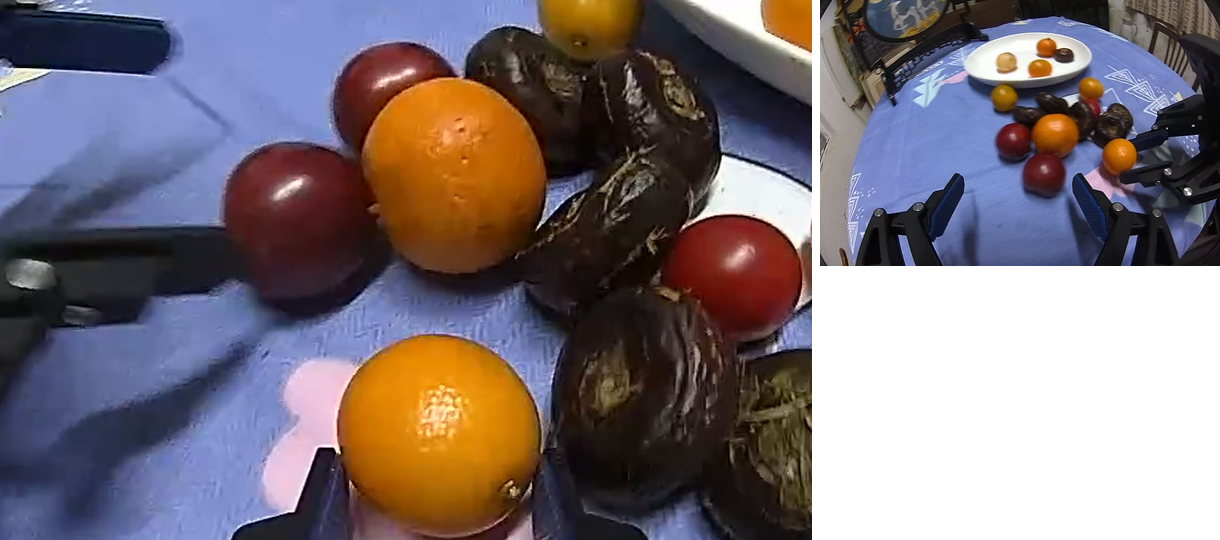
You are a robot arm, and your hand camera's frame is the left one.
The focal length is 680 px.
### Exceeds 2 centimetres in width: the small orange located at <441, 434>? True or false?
True.

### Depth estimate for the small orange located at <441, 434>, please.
10.6 centimetres.

